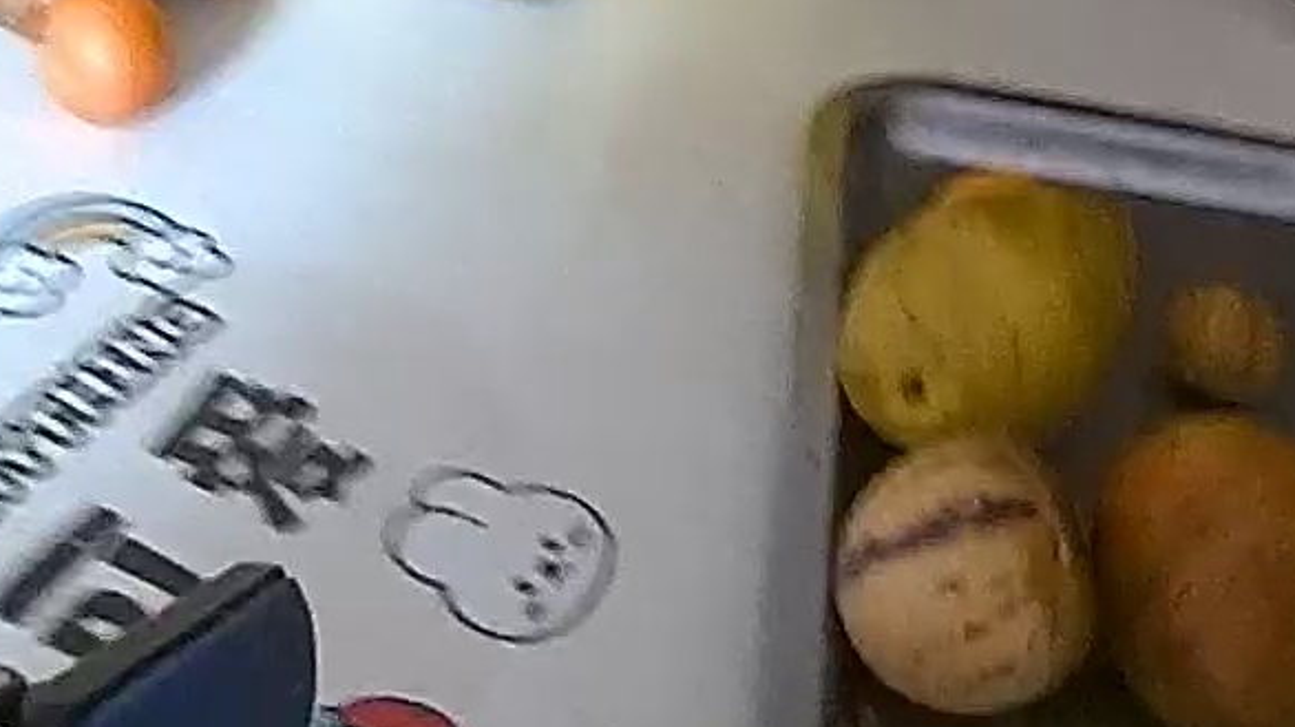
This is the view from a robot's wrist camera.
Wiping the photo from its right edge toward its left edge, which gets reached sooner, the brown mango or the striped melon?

the brown mango

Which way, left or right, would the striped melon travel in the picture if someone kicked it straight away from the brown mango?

left

